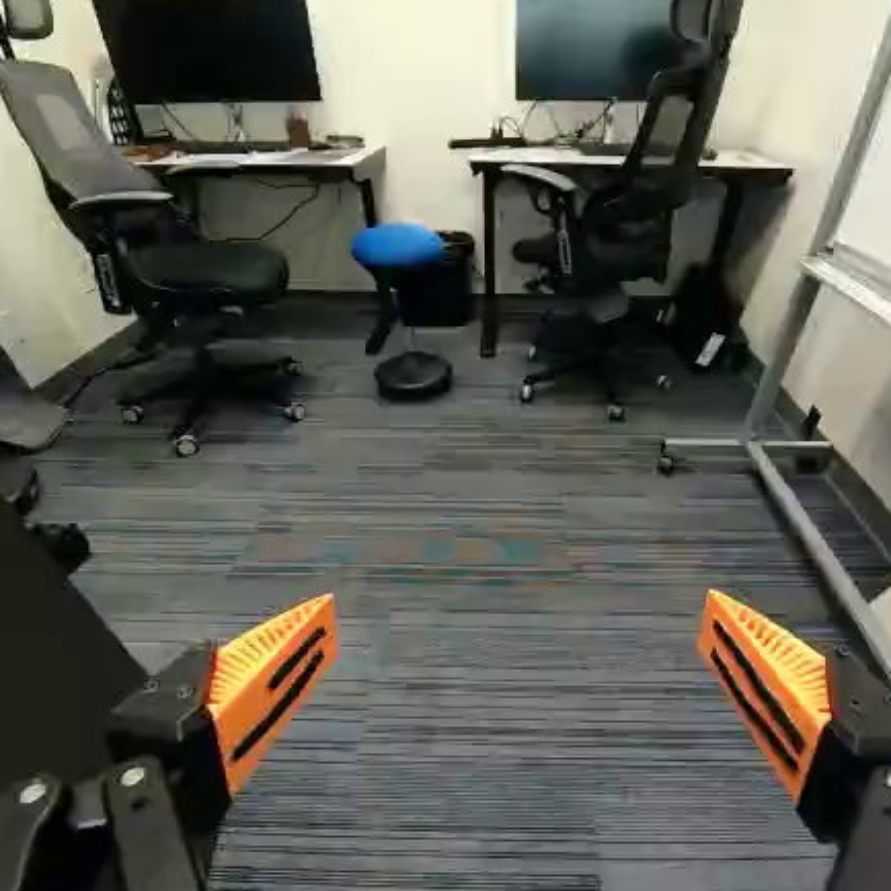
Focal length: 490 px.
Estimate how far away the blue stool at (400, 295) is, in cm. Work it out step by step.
Actual size ≈ 60.5 cm
Edges: (395, 223), (409, 399)
Size in the image = sqrt((409 - 395)^2 + (399 - 223)^2) = 177 px
Depth = focal length * actual size / size in the image = 490 * 60.5 / 177 = 167.5 cm
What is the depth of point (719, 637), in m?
0.168
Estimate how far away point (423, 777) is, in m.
0.898
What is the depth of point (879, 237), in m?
1.002
